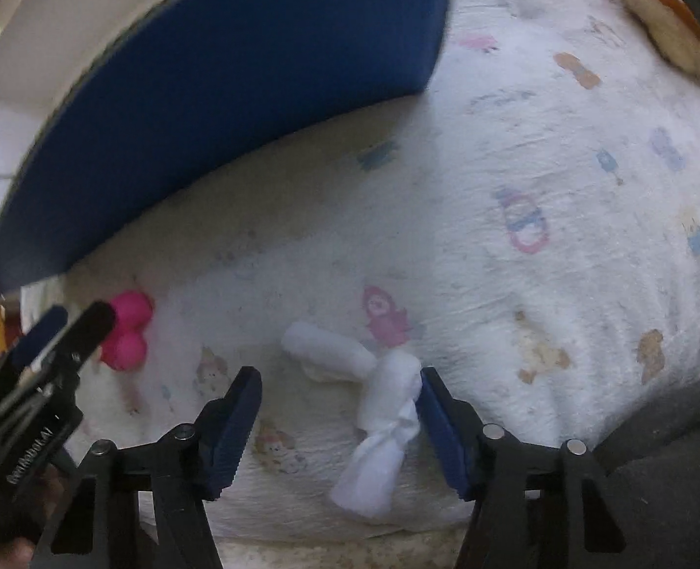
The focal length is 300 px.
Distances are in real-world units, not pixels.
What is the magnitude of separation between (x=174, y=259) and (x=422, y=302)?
0.415ft

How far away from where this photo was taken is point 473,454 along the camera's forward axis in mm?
65

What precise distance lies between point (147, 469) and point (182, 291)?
102 millimetres

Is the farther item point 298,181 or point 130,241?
point 130,241

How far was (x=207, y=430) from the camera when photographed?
0.239 feet

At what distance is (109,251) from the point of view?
0.159m

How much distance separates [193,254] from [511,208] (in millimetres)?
146

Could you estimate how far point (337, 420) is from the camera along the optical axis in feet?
0.384

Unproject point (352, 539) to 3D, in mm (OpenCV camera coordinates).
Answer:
(3, 129, 113)

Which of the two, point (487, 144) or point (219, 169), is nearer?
point (487, 144)

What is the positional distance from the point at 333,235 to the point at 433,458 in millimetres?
101

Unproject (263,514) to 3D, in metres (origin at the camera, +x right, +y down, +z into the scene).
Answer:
(-0.047, 0.126, 0.125)

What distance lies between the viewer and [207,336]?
13.5cm

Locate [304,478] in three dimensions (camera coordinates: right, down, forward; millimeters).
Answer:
(-21, 91, 120)

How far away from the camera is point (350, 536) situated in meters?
0.114

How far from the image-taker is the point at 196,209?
13.8 cm

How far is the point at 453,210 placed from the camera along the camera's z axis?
0.108 metres

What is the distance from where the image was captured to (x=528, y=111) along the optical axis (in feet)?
0.323

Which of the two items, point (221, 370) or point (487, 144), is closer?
point (487, 144)

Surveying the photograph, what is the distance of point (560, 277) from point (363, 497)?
4.47 inches

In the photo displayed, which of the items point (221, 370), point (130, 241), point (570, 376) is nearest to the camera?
point (570, 376)

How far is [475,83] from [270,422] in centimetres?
18.0

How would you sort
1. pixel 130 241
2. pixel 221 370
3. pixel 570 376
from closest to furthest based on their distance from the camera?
1. pixel 570 376
2. pixel 221 370
3. pixel 130 241
